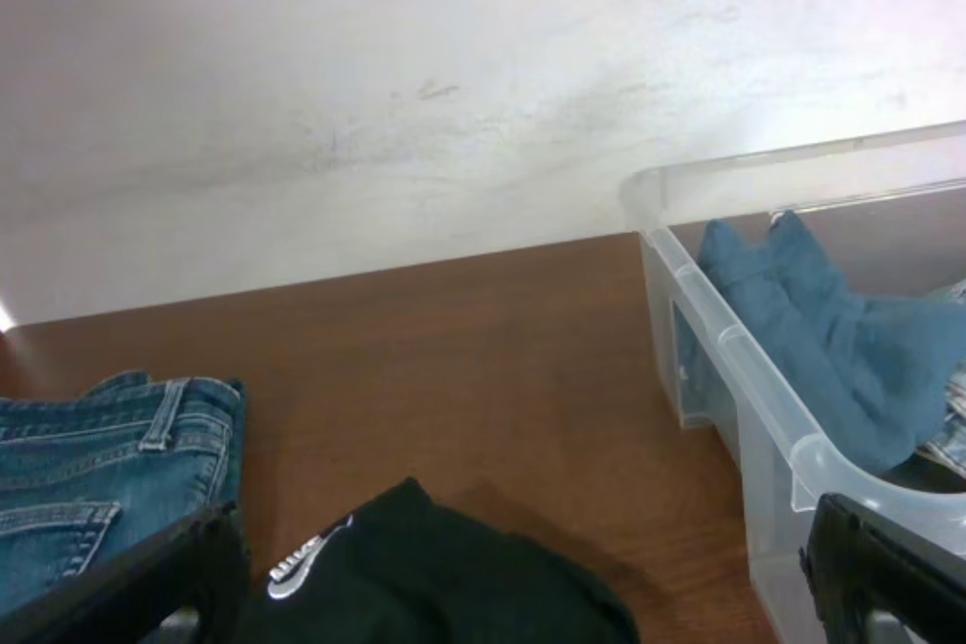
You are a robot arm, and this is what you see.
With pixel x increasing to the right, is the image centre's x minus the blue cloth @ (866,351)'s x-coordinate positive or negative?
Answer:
Negative
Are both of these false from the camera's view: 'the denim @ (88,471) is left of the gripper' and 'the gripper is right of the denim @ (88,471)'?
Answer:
No
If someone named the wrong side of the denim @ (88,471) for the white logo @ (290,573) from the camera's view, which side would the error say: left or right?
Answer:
Left
